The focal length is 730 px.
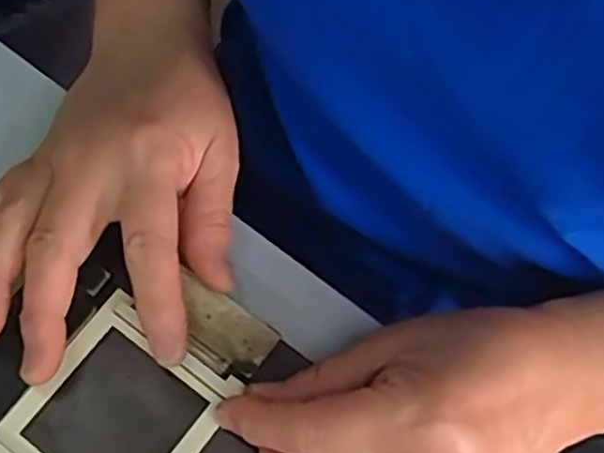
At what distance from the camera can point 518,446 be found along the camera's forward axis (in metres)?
0.264

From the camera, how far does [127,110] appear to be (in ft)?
0.941

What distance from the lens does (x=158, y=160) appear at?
0.283 meters

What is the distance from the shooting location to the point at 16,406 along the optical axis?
0.278 m

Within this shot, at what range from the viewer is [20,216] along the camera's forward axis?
0.277 m

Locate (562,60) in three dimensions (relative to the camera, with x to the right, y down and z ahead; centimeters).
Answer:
(7.2, -4.6, 22.8)

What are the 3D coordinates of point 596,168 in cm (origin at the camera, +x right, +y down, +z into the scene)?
(8.9, -1.7, 24.6)

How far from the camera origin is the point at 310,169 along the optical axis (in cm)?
32.3

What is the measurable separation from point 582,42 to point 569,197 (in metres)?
0.059

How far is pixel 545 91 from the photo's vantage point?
23.5 cm

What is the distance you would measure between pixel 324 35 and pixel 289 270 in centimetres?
11.5

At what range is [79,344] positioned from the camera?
293 millimetres

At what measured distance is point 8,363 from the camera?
0.282 metres

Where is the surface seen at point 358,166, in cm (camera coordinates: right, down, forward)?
(2.0, -2.3, 30.0)
